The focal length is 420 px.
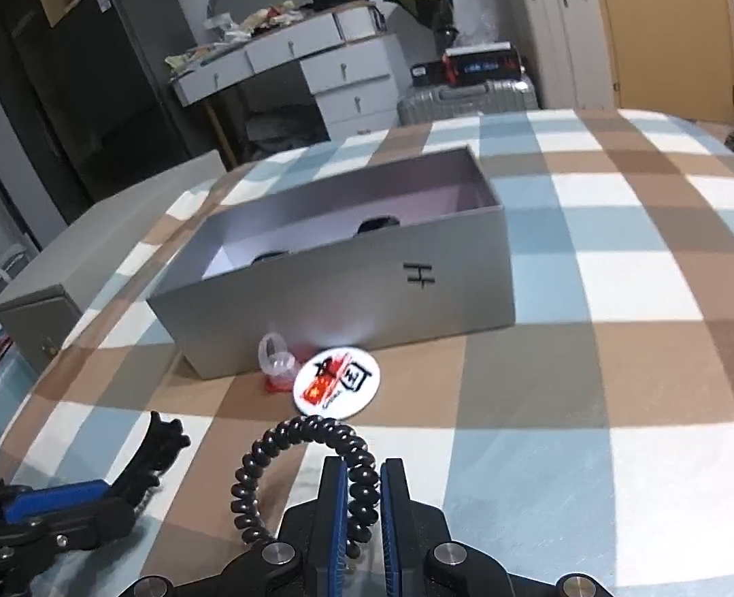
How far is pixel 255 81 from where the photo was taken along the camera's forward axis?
1.972m

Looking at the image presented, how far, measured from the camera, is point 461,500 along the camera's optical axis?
0.135 metres

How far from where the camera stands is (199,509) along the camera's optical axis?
0.161 meters

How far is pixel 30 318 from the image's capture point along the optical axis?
492 millimetres

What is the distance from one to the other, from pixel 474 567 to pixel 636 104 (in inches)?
89.84

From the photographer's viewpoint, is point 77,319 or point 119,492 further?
point 77,319

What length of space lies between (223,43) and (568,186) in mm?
1755

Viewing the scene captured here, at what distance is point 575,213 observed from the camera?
0.266m

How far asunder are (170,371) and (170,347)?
0.095 feet

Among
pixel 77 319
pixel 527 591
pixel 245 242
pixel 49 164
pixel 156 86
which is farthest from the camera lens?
pixel 49 164

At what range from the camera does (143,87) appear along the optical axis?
1.595 metres

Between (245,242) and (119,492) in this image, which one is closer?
(119,492)

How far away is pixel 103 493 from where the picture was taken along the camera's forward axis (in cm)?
15.4

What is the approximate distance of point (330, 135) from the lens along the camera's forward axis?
1.692 metres

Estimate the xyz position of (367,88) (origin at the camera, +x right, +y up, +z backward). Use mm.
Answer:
(1, 838, -1521)

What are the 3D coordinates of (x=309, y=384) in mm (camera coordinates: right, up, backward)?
(-27, -41, -196)

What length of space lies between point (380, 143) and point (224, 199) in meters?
0.213
